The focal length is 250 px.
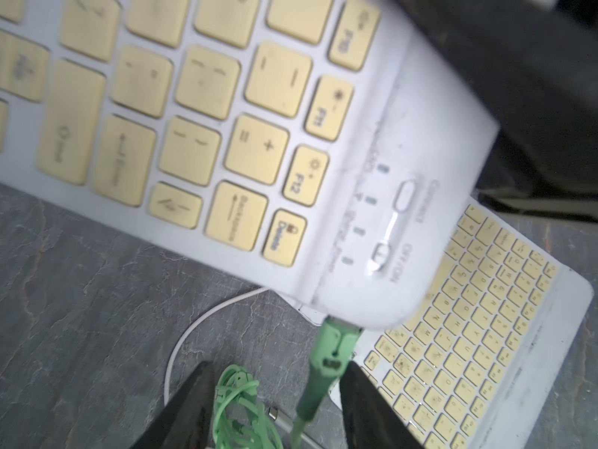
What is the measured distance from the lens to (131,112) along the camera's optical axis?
0.206 feet

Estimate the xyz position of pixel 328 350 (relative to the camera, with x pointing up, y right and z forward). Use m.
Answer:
(-0.034, 0.008, 0.072)

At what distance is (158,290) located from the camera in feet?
0.77

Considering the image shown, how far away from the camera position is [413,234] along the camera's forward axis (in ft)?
0.22

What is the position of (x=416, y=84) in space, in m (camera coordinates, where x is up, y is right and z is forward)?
(0.031, 0.028, 0.063)

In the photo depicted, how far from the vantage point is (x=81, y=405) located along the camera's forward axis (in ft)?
0.66

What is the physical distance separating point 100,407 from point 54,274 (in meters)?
0.13

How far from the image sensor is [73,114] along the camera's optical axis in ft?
0.20

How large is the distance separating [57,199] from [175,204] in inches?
1.38

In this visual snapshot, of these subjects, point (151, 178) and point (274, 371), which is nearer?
point (151, 178)

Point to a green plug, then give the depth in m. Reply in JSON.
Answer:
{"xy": [333, 346], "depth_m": 0.072}

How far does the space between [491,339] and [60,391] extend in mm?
395

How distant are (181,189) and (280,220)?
28mm

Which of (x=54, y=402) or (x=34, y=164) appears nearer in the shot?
(x=34, y=164)

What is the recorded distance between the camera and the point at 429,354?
238 mm

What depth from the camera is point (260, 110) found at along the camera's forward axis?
64 millimetres

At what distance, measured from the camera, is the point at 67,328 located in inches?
8.60

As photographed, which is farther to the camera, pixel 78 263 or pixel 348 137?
pixel 78 263
